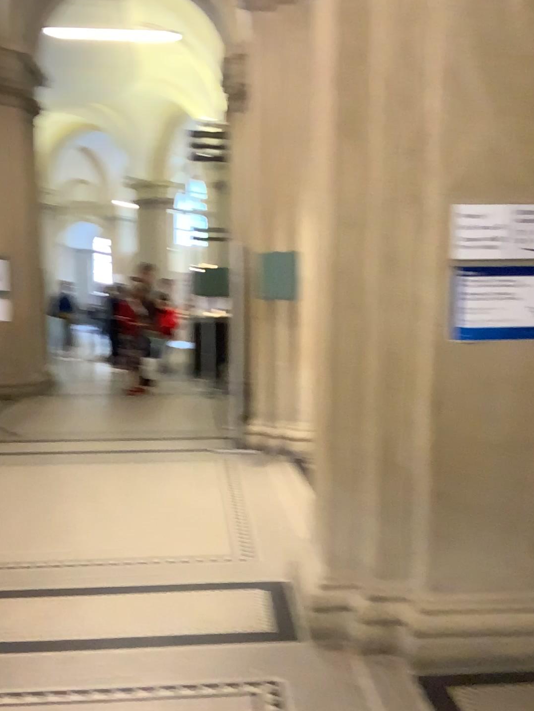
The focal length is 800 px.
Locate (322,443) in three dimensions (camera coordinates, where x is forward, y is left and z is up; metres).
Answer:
(3.47, -0.24, -0.39)

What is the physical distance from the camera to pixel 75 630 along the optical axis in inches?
136

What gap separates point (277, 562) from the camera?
4.34 metres

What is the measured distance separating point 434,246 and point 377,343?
0.45m

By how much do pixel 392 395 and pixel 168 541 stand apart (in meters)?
1.98

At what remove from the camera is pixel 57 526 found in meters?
4.78

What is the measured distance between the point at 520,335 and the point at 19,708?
232 centimetres

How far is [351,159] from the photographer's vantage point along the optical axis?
328 centimetres

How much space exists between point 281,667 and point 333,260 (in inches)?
66.0

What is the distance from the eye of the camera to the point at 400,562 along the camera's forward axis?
3.26 metres

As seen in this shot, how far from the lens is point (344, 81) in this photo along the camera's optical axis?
327 centimetres

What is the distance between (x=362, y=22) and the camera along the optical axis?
3205 millimetres

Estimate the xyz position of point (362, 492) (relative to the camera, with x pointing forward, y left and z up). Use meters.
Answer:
(3.34, -0.41, -0.58)

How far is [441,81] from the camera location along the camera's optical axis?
3.03 m

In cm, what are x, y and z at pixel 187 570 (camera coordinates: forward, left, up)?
(424, 43, -116)

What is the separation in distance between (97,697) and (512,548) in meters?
1.71

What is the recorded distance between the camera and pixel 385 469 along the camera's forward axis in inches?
129
